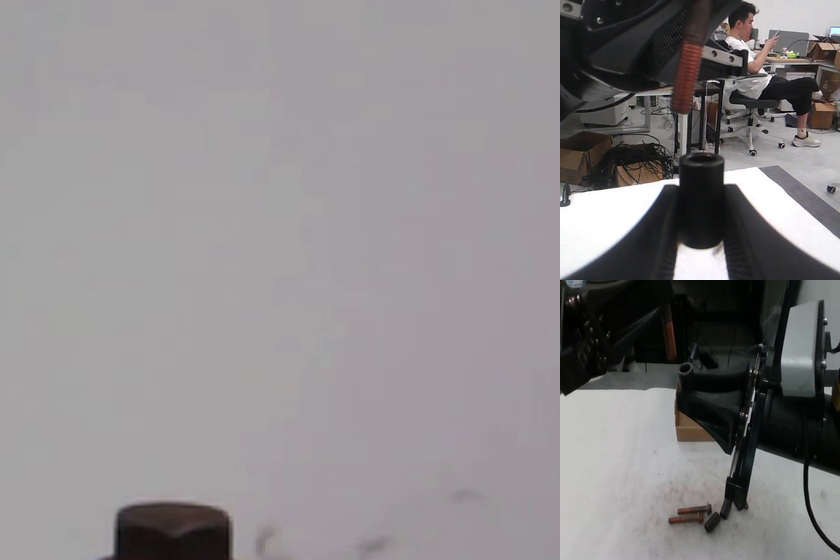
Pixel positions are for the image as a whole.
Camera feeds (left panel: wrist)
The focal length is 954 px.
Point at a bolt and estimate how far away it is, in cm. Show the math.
Pixel: (169, 543)
Endpoints: (115, 540), (231, 540)
Apparent span = 231 - 115 = 116 px
Physical span: about 1.3 cm
Distance from the camera = focal length * physical span / apparent span = 954 * 1.3 / 116 = 10.7 cm
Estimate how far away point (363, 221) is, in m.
0.565
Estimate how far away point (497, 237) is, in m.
0.549
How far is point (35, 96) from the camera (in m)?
0.595
